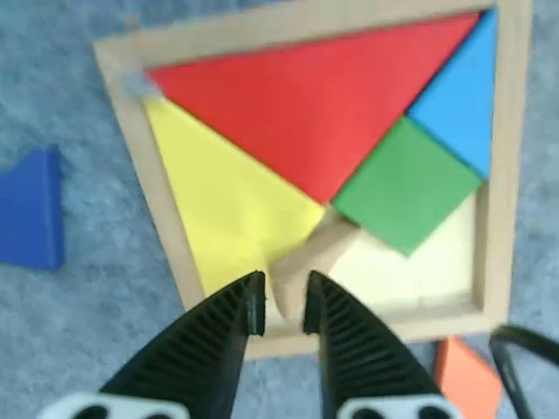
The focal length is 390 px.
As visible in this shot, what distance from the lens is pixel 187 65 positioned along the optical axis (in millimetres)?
112

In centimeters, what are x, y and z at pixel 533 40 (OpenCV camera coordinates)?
(7.2, -5.0, 11.6)

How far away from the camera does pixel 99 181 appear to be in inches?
5.52

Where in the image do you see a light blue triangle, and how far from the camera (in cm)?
(458, 83), 11.1 cm

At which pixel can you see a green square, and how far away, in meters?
(406, 183), 0.123 meters

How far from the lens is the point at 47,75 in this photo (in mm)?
125

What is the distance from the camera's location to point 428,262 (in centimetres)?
14.3

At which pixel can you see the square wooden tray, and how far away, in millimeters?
(507,175), 124 millimeters

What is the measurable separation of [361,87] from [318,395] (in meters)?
0.137

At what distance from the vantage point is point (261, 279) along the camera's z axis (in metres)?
0.117

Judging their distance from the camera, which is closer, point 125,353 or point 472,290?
point 472,290

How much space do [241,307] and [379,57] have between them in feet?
0.255

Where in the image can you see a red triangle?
(306, 97)

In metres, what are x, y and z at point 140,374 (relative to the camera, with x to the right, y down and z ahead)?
(-0.030, 0.033, 0.079)

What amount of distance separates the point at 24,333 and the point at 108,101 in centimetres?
11.3

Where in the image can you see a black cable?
(503, 346)

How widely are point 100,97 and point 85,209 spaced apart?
42 mm

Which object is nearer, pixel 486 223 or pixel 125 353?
pixel 486 223

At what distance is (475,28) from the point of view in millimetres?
106

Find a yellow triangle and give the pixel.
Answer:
(228,210)

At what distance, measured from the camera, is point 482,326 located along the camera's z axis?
0.153 metres

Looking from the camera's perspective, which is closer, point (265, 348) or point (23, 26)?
point (23, 26)

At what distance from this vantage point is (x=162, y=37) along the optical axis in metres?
0.111
